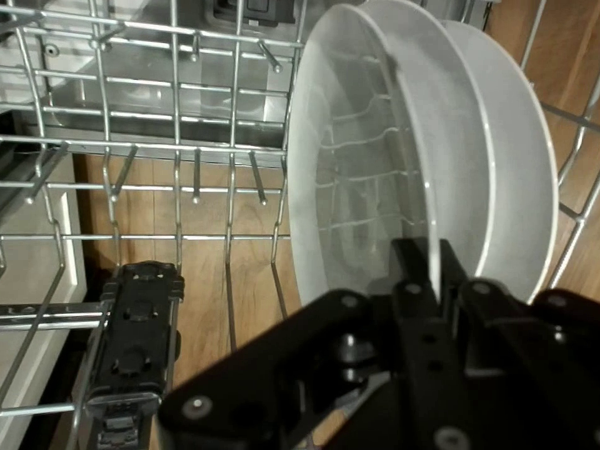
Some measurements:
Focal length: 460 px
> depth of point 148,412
28.2 centimetres
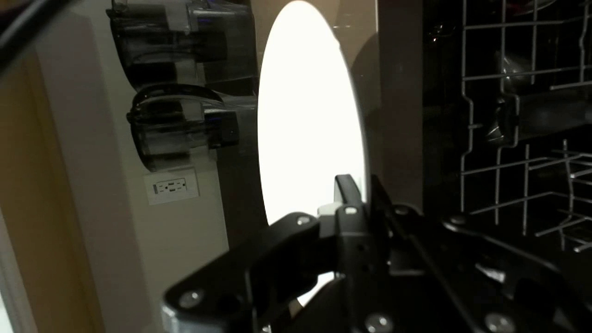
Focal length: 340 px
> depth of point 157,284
88.3 centimetres
